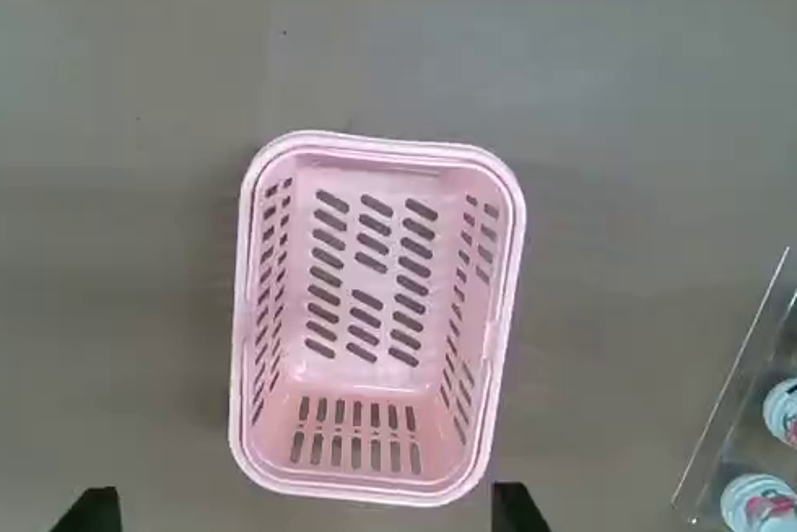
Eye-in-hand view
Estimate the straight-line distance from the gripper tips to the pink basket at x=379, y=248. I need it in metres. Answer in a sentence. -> I'd put it at 0.446 metres.
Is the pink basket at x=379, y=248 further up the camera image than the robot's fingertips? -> Yes.
